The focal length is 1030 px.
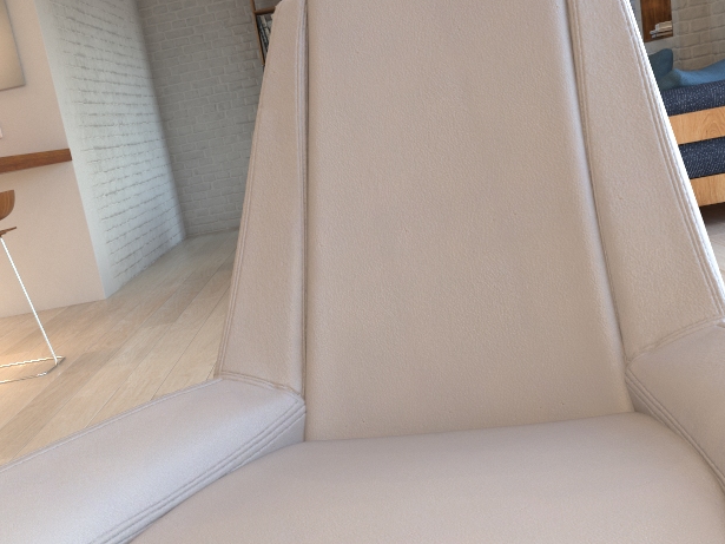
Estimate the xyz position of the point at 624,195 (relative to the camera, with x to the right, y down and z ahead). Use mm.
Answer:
(311, -88, 1277)

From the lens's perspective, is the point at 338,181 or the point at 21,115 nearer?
the point at 338,181

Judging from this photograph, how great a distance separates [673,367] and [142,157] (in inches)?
294

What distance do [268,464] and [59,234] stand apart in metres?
5.32

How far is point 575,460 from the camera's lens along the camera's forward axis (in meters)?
1.07

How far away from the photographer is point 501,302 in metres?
1.32

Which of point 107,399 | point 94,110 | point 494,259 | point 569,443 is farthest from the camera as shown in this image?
point 94,110

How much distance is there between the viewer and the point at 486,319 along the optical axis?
4.34ft

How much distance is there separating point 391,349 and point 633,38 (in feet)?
1.57

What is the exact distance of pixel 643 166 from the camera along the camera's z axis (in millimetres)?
1279

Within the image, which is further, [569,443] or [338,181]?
[338,181]

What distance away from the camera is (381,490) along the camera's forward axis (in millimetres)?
1072

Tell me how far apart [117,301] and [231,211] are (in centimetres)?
356

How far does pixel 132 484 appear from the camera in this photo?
1.13m

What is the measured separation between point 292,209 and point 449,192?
0.21 meters

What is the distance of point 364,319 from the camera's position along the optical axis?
53.8 inches

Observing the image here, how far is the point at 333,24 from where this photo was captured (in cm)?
146

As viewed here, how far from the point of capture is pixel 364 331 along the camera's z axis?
1366 millimetres

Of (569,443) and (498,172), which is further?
(498,172)

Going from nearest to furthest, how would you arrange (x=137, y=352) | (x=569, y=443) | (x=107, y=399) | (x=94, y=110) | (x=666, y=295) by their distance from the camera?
(x=569, y=443), (x=666, y=295), (x=107, y=399), (x=137, y=352), (x=94, y=110)

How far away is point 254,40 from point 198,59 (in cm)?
52

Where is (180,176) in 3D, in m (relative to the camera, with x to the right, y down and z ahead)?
(-1.66, -0.86, 9.54)

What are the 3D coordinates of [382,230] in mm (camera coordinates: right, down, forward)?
(26, -52, 1378)
